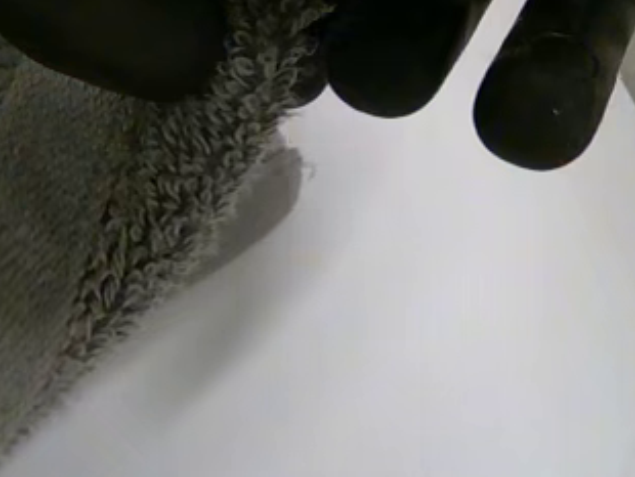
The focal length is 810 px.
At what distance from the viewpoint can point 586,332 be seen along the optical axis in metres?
0.369

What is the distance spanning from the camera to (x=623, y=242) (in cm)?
43.1

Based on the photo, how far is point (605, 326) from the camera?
0.382 m

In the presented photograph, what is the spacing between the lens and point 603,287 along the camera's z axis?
1.301 ft

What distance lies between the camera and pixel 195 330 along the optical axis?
212 millimetres
